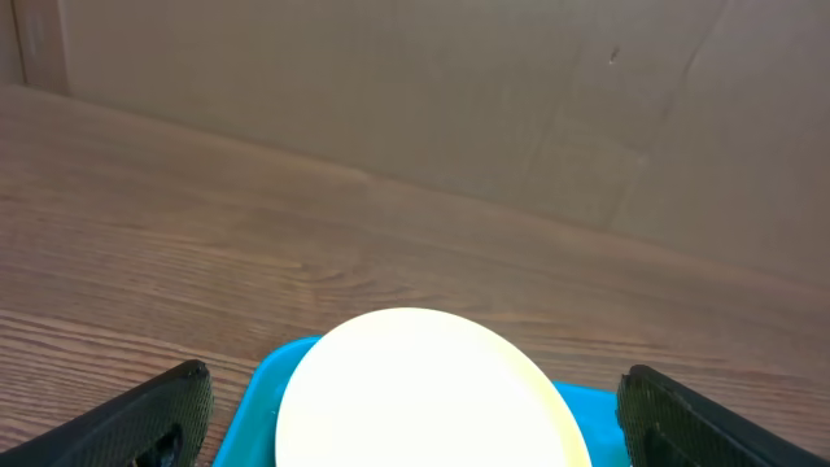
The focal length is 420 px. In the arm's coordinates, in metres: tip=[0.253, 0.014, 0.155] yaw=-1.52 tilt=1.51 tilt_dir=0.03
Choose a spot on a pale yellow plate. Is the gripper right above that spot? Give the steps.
Pale yellow plate: pixel (416, 391)
Spot straight below the gripper: below the picture
Offset right in the picture ≈ 0.043 m
Offset up in the picture ≈ 0.131 m
Picture right, in the arm's axes = (cos(yaw), sin(yaw)) = (cos(-1.52), sin(-1.52)) = (0.051, -0.999)
Picture up, in the arm's axes = (-sin(yaw), cos(yaw)) = (0.999, 0.051)
Move = offset right × picture right + offset up × picture up = 0.043 × (0.051, -0.999) + 0.131 × (0.999, 0.051) = (0.133, -0.036) m
Goal = tip + move = (0.253, 0.014) + (0.133, -0.036) = (0.386, -0.022) m
Distance to move = √(0.133² + (-0.036)²) = 0.138 m
Lined up (within 0.02 m)? 0.138 ≥ 0.02, so no
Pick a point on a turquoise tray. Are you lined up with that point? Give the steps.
Turquoise tray: pixel (589, 407)
Spot straight below the gripper: below the picture
Offset right in the picture ≈ 0.180 m
Offset up in the picture ≈ 0.146 m
Picture right, in the arm's axes = (cos(yaw), sin(yaw)) = (cos(-1.52), sin(-1.52)) = (0.051, -0.999)
Picture up, in the arm's axes = (-sin(yaw), cos(yaw)) = (0.999, 0.051)
Move = offset right × picture right + offset up × picture up = 0.180 × (0.051, -0.999) + 0.146 × (0.999, 0.051) = (0.155, -0.172) m
Goal = tip + move = (0.253, 0.014) + (0.155, -0.172) = (0.408, -0.158) m
Distance to move = √(0.155² + (-0.172)²) = 0.232 m
Lined up (within 0.02 m)? 0.232 ≥ 0.02, so no
